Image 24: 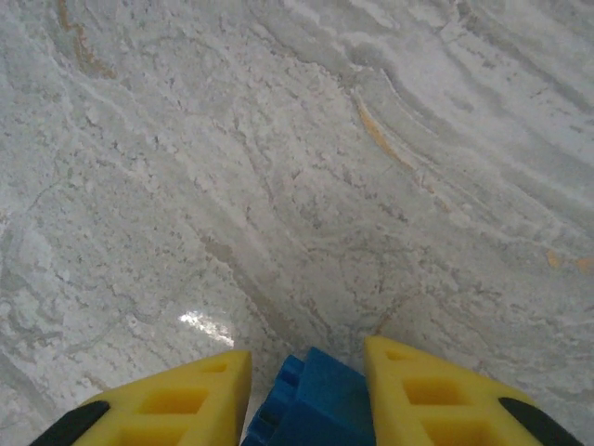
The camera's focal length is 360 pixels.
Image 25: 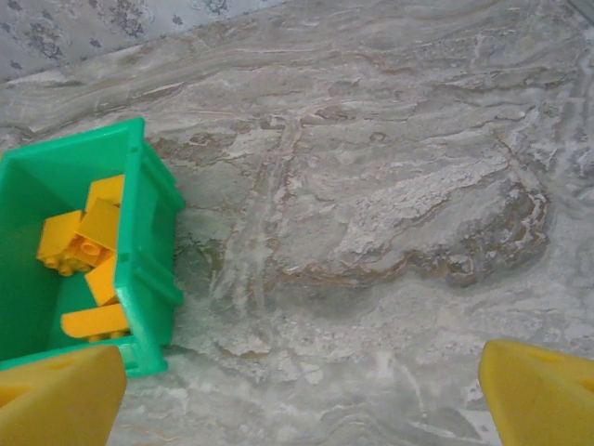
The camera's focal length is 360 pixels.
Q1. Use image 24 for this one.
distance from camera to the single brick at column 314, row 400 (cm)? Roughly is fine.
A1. Approx. 8cm.

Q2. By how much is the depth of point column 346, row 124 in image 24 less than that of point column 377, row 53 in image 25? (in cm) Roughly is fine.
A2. 29cm.

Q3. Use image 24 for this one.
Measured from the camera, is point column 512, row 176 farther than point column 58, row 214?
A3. No.

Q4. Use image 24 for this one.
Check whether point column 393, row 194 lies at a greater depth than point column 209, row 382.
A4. Yes.

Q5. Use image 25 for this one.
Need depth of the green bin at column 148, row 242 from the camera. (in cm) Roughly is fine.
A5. Approx. 25cm.

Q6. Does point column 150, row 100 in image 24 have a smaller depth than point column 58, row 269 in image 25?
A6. Yes.

